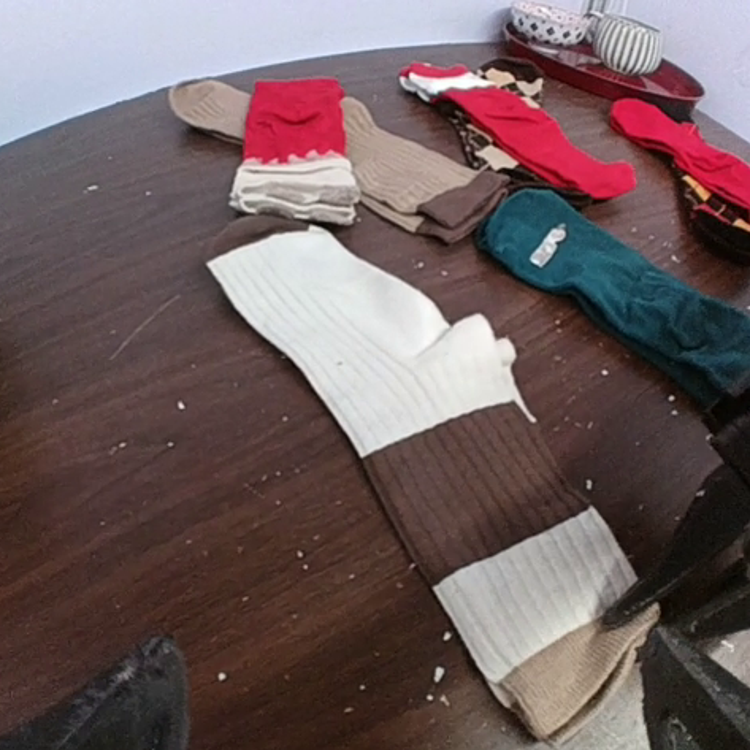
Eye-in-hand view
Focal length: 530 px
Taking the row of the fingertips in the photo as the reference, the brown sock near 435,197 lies above it.
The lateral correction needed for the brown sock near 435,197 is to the right.
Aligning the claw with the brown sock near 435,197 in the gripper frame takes 0.011 metres right and 0.064 metres up.
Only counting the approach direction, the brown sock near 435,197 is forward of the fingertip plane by 0.299 metres.
